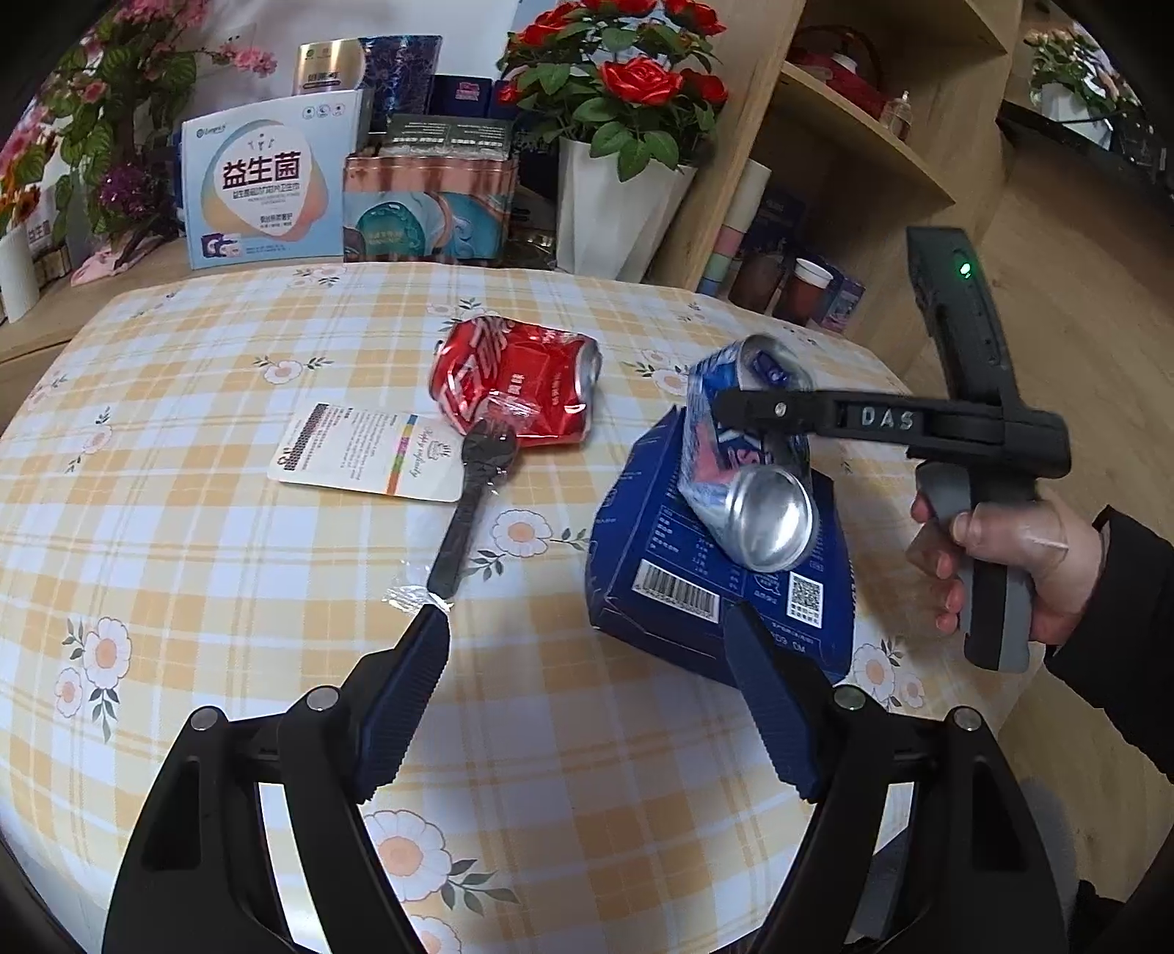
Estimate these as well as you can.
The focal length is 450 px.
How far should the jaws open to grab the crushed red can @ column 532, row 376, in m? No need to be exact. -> 0.09 m
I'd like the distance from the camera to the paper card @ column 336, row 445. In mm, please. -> 223 mm
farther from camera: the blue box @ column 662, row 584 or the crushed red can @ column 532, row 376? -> The crushed red can
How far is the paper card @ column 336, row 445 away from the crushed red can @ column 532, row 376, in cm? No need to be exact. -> 12 cm
